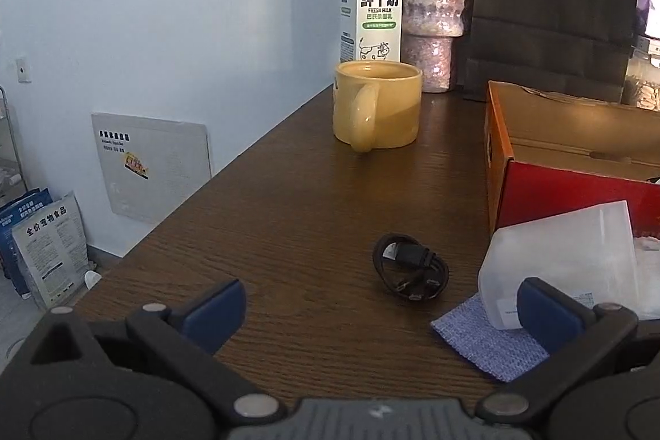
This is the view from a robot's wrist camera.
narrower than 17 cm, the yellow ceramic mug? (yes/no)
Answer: yes
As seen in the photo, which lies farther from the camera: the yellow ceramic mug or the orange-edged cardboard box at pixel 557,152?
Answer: the orange-edged cardboard box
